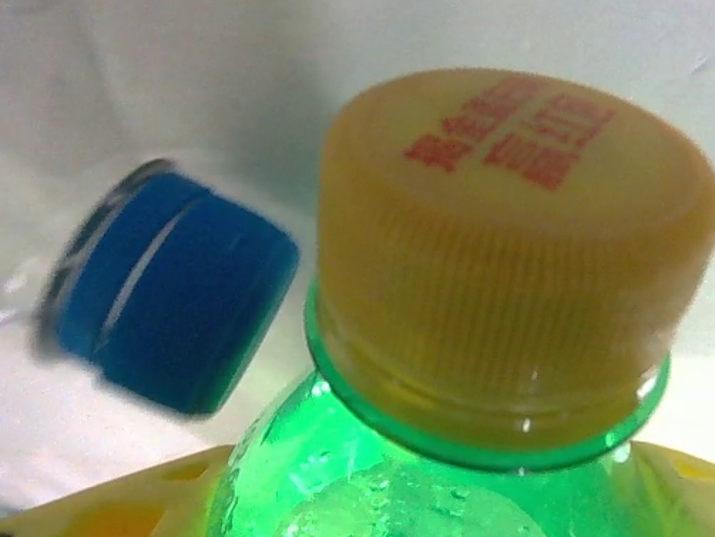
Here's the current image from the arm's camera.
Input: For a vector drawn from the green bottle at (463, 446) to the blue cap at (174, 296) in image coordinates, does its horizontal component point right or left?
Output: Left
Input: If the image were flipped vertically, which would be further left, the blue cap at (174, 296) or the yellow cap at (497, 247)?
Output: The blue cap
Input: For someone being photographed and looking back at this camera, is the yellow cap at (497, 247) on their left or right?
Output: Left
